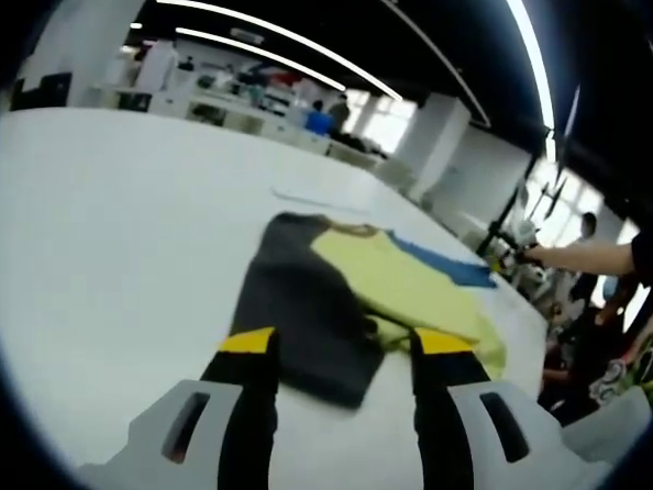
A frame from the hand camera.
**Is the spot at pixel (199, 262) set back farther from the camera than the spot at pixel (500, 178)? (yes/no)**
no

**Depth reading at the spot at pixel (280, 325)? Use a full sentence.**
The spot at pixel (280, 325) lies at roughly 19 centimetres from the camera.

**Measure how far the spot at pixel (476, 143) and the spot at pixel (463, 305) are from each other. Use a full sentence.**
The vector from the spot at pixel (476, 143) to the spot at pixel (463, 305) has a length of 510 centimetres.

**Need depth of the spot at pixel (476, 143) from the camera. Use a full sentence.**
The z-distance from the camera to the spot at pixel (476, 143) is 385 centimetres.

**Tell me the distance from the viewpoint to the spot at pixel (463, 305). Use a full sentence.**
The distance between the lens and the spot at pixel (463, 305) is 33 centimetres.

